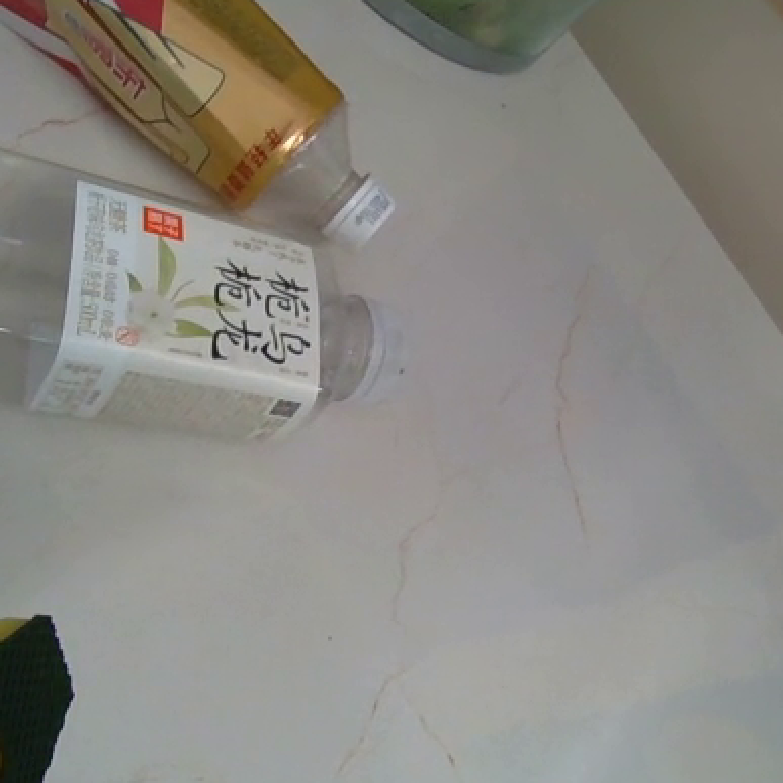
### How far to the side of the end effector does the white label at (x=191, y=310) lie?
[a] left: 0.077 meters
[b] right: 0.077 meters
[a] left: 0.077 meters

### how far ahead of the gripper tips is the white label at (x=191, y=310) along its axis
[a] 0.321 meters
[b] 0.074 meters
[c] 0.035 meters
[d] 0.154 meters
[d] 0.154 meters

